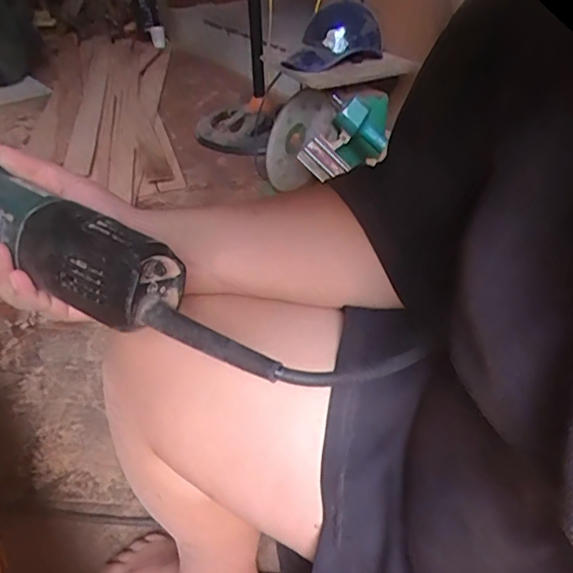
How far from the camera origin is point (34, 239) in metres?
0.350

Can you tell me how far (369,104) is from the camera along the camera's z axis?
53.66 inches

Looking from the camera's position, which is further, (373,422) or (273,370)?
(373,422)

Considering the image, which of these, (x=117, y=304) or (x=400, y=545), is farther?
(x=400, y=545)

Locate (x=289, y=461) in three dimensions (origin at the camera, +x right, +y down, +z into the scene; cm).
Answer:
(0.2, 13.2, 41.2)

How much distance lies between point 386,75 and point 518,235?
137.0 cm

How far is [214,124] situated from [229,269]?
1.691 meters

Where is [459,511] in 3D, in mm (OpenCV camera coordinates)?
(97, 127, 311)

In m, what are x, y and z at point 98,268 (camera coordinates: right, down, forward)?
(-0.114, -0.011, 0.330)

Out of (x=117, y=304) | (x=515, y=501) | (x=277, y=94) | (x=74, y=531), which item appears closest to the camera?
(x=515, y=501)

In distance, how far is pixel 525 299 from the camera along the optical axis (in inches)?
9.74

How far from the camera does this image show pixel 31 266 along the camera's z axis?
0.355 meters

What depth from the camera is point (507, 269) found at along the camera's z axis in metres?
0.254

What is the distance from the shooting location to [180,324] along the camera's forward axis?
13.08 inches

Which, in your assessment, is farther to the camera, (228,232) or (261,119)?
(261,119)

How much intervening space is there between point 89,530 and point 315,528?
521mm

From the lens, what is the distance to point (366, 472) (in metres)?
0.403

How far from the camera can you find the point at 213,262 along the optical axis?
0.425 m

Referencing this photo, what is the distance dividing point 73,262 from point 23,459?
703 millimetres

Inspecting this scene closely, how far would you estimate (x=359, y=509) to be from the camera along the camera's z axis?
405 millimetres

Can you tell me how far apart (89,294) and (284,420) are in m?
0.171

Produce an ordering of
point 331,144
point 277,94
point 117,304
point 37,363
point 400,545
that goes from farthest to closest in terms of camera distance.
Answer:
point 277,94
point 331,144
point 37,363
point 400,545
point 117,304

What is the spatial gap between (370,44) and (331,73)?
0.385ft
